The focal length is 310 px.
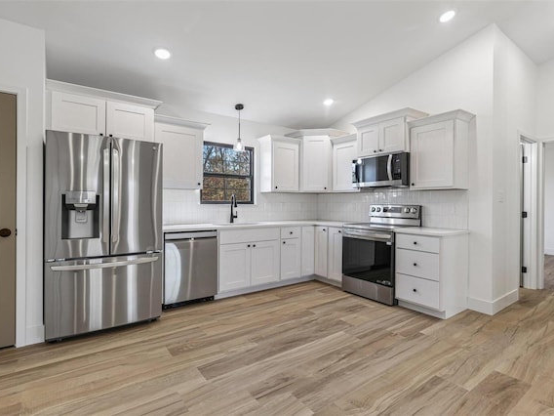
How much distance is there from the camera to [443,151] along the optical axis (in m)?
3.39

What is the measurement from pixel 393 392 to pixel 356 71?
3562 mm

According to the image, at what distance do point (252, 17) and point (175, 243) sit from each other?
7.94 ft

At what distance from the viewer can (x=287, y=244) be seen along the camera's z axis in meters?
4.37

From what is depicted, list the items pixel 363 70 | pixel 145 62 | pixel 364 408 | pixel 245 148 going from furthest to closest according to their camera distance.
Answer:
pixel 245 148 > pixel 363 70 > pixel 145 62 > pixel 364 408

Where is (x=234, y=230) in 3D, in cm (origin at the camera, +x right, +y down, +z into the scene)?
(-53, 29, 388)

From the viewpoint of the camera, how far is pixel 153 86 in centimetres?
371

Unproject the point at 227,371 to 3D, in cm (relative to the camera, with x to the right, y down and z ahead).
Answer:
(-35, 117, 220)

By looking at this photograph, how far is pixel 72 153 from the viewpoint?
2690mm

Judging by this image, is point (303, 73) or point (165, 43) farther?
point (303, 73)

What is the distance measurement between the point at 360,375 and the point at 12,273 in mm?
2884

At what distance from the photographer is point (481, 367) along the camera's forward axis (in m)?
2.22

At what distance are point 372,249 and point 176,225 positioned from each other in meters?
2.51

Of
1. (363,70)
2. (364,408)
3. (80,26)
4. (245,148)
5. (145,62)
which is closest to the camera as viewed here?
(364,408)

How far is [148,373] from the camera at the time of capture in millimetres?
2186

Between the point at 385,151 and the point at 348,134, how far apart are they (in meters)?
1.22

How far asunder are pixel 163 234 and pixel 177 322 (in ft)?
3.00

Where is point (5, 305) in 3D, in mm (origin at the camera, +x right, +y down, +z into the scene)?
(-2225, 796, 2564)

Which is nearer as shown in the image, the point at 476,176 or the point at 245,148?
the point at 476,176

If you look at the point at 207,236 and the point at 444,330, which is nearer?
the point at 444,330

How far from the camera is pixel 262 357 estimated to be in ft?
7.86

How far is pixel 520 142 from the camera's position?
3932 mm

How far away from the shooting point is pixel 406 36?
3353 mm
